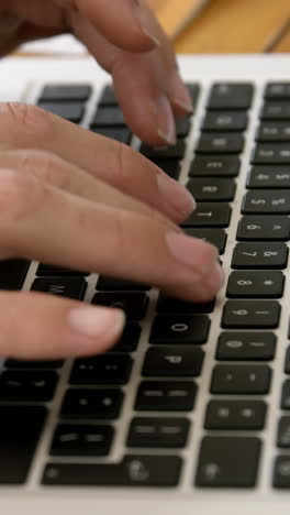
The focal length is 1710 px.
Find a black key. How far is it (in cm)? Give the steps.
Location: (116, 472)
Opposite edges: (43, 475), (180, 469)
Size in the image = sqrt((180 - 43)**2 + (475 - 469)**2) = 137 px
Real size ~ 3.4 cm
Depth = focal length * real size / size in the image = 1710 * 3.4 / 137 = 42.4 cm
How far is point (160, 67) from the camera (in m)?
0.570
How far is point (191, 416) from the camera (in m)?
0.434
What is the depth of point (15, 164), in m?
0.496
